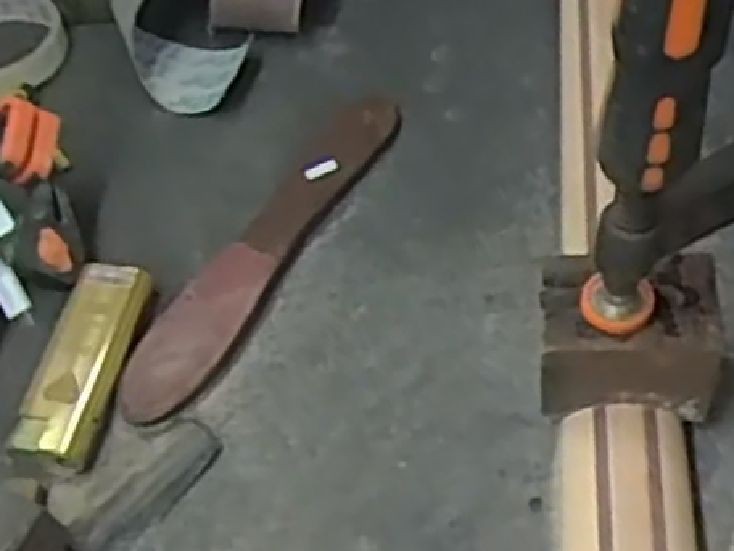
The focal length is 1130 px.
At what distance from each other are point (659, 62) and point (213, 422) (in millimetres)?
273

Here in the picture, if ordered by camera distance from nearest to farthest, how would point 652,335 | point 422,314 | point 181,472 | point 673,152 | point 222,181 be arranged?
point 673,152 → point 652,335 → point 181,472 → point 422,314 → point 222,181

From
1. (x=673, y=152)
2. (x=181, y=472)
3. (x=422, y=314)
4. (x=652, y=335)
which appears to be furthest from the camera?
(x=422, y=314)

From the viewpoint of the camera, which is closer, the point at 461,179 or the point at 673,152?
the point at 673,152

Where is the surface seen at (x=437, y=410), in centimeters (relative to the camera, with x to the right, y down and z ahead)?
(3.2, 6.2, 51.9)

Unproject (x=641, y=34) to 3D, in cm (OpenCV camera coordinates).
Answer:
(8.0, -7.1, 34.0)

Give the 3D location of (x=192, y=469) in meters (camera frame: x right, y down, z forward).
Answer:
(-0.079, 0.088, 0.507)

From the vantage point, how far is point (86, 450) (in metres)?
0.512

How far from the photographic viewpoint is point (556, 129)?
62.1cm

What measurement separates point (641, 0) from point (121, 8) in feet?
1.331

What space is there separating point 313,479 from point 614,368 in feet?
0.459

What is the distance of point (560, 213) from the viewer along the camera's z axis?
0.583 metres

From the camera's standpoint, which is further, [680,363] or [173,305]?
[173,305]

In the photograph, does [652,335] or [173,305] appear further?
[173,305]

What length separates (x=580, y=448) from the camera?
1.602 ft

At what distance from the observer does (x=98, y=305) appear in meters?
0.550

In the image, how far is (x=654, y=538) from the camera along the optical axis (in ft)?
1.479

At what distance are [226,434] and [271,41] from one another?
261mm

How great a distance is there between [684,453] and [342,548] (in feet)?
0.496

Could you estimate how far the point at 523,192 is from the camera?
1.945 feet

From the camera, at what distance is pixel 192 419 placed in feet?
1.717

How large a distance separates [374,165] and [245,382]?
148 millimetres

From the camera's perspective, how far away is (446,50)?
0.672 m
